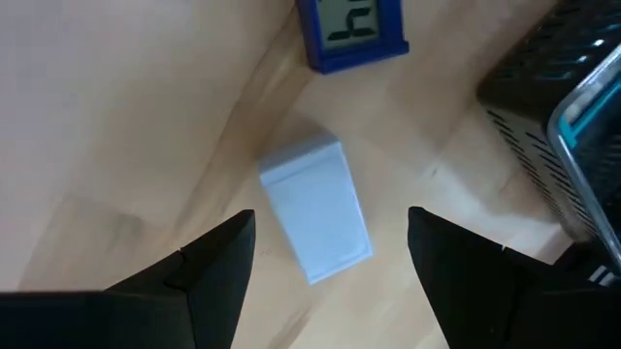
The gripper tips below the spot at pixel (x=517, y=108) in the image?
Yes.
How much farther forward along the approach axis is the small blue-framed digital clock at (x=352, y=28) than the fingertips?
Approximately 2.6 cm.
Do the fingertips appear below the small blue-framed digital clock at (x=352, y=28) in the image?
Yes.
